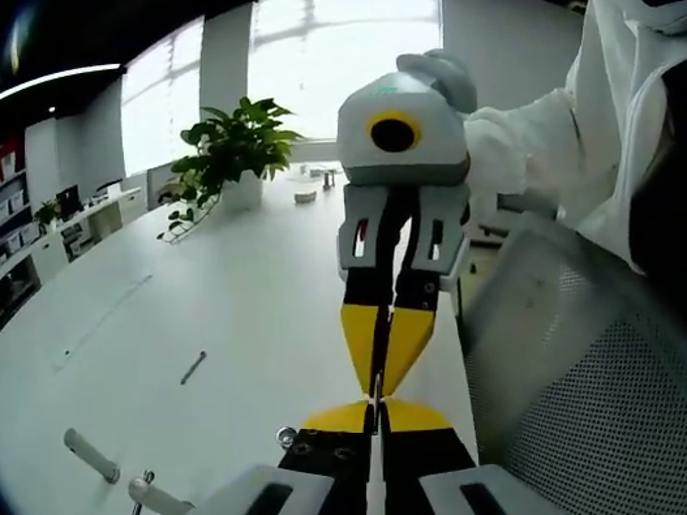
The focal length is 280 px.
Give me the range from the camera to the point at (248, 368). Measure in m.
Around 0.273 metres
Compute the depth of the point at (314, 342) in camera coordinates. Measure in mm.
Around 308 millimetres
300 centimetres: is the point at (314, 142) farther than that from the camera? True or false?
False
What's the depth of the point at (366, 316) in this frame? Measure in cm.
Around 13.7 centimetres
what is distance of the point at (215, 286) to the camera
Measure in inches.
Around 17.0 inches
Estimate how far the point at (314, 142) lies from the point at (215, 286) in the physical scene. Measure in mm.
Around 2169 millimetres
